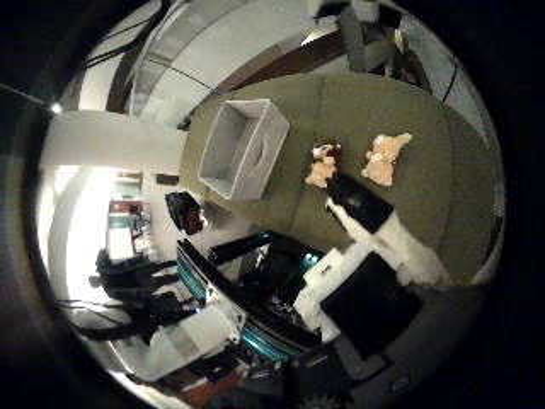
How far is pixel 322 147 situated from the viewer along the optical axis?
0.35 meters

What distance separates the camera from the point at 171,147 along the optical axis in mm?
1149

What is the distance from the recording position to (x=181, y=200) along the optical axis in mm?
1207

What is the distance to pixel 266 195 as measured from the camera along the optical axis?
0.53m

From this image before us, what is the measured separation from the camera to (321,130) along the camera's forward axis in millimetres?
413

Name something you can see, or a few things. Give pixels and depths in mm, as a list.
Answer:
- white rectangular container (217, 157): 544 mm

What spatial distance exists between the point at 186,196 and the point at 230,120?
1189 mm

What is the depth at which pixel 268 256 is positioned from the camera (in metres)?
0.66

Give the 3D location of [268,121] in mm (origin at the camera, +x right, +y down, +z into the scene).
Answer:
(-4, -248, 363)

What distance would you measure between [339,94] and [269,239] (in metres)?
0.71

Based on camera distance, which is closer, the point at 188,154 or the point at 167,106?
the point at 188,154

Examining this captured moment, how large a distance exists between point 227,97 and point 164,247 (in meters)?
4.51

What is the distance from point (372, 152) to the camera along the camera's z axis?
29.3 centimetres

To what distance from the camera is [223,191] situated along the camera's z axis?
1.488ft

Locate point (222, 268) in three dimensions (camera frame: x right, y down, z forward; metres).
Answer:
(-0.575, 0.821, 1.406)

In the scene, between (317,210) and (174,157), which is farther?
(174,157)

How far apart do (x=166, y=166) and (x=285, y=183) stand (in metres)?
1.43

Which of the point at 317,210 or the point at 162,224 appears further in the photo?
the point at 162,224
